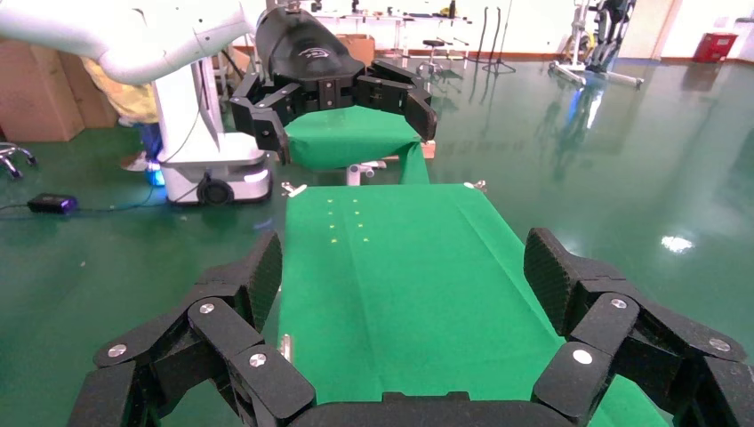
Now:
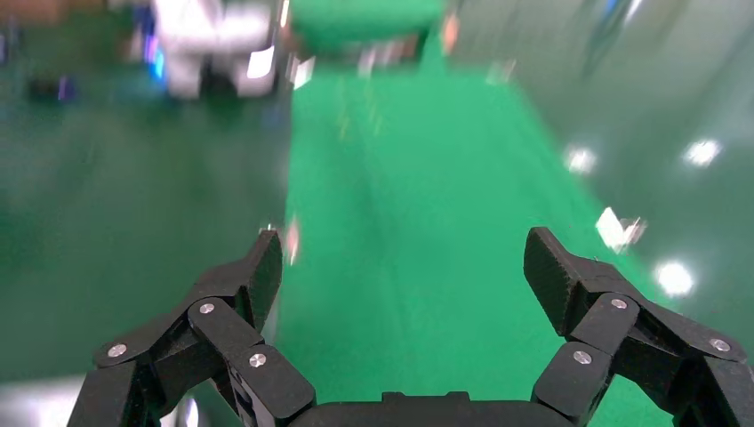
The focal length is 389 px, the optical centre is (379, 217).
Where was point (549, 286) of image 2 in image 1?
on the gripper
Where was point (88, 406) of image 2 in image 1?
on the gripper
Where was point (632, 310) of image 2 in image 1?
on the gripper
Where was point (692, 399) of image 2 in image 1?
on the gripper
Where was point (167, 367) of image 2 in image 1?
on the gripper
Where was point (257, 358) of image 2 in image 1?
on the gripper
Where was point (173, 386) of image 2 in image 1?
on the gripper
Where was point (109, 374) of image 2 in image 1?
on the gripper
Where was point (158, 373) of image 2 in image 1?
on the gripper
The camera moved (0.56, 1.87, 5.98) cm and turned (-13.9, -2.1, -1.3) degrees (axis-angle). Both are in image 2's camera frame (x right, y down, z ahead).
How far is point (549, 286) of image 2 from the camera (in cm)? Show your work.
Match in image 1: it moves with the camera, so can't triangulate
Depth ≈ 12.8 cm
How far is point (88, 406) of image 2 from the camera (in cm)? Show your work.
Match in image 1: it moves with the camera, so can't triangulate
Depth ≈ 7.3 cm
